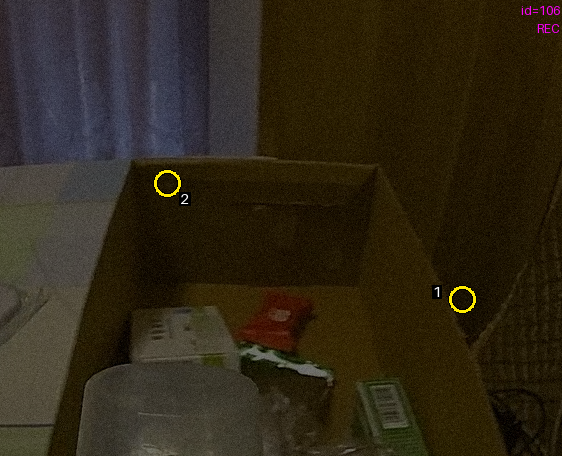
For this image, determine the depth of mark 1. About 40.4 in.
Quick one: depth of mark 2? It's about 19.5 in away.
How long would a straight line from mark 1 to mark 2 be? Straight line: 27.3 in.
